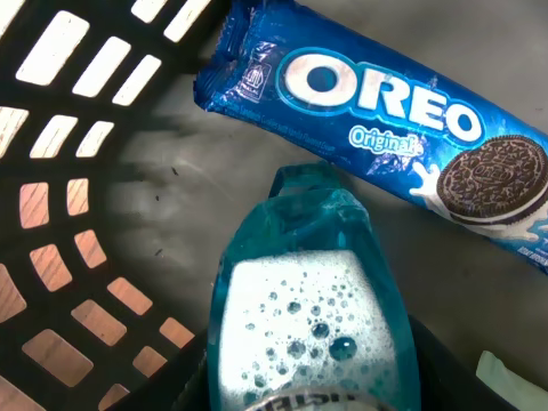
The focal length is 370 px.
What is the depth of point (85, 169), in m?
0.165
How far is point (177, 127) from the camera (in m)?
0.183
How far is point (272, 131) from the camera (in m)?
0.169
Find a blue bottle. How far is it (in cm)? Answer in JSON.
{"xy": [311, 331], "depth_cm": 6.7}
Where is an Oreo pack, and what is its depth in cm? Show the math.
Location: (300, 78)
Endpoints: (387, 190), (442, 77)
Span in the image = √((442 − 387)² + (190 − 77)²) = 126 px
Actual span ≈ 5.4 cm
Depth = focal length × actual span ÷ span in the image = 370 × 5.4 ÷ 126 = 15.9 cm
